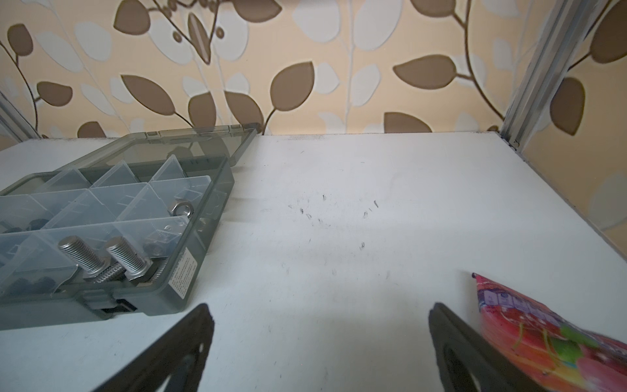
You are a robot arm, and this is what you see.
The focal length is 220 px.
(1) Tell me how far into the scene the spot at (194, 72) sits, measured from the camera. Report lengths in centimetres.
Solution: About 45.9 centimetres from the camera.
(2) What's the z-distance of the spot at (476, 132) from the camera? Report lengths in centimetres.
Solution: 40.3 centimetres from the camera.
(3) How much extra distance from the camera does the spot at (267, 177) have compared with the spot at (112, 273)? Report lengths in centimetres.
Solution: Estimated 12.9 centimetres.
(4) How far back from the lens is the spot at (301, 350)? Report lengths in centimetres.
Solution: It's roughly 17.1 centimetres from the lens.
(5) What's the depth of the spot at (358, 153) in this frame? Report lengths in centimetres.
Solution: 38.5 centimetres or so.
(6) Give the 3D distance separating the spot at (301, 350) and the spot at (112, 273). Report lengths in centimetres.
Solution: It's about 20.9 centimetres.
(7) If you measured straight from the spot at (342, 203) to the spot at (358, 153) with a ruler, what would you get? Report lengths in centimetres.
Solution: About 12.8 centimetres.
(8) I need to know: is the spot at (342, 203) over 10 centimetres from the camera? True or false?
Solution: true
